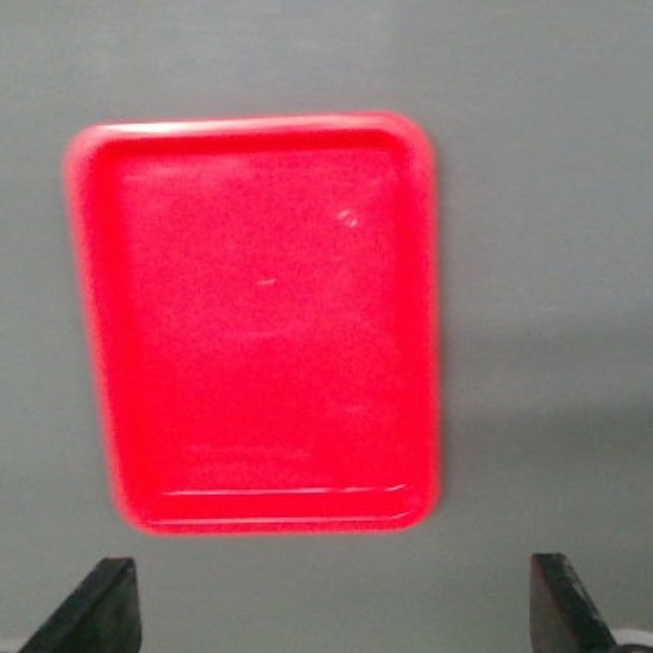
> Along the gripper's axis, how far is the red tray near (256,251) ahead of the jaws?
Approx. 38.1 cm
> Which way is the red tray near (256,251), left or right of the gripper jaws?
Left
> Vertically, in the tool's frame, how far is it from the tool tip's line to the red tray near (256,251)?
Up 10.3 cm
